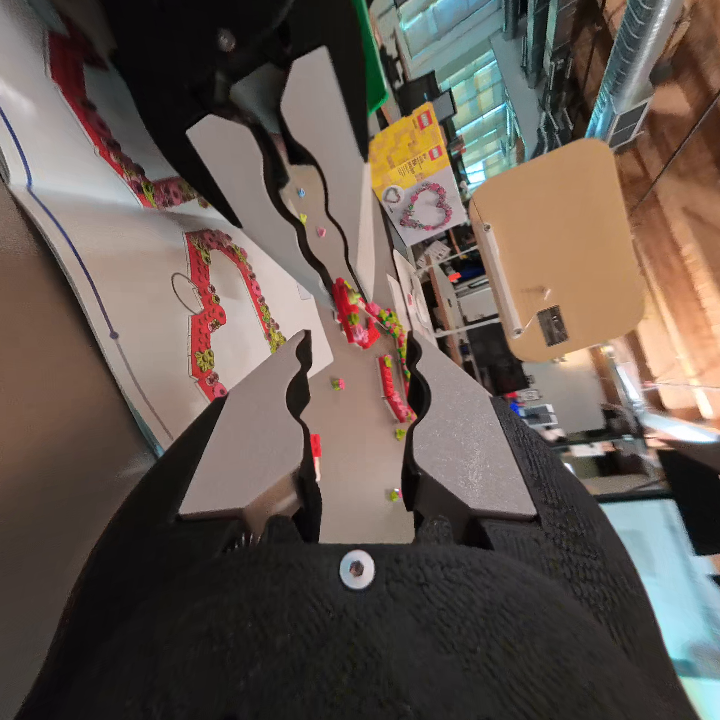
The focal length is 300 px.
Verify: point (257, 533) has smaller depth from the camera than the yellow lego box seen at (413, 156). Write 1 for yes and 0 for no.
1
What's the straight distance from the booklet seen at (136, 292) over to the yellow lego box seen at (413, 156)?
~53.5 cm
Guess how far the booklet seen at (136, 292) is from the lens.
13.9 cm from the camera.
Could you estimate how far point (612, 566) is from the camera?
Somewhere near 5.4 cm.
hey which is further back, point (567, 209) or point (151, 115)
That's point (567, 209).
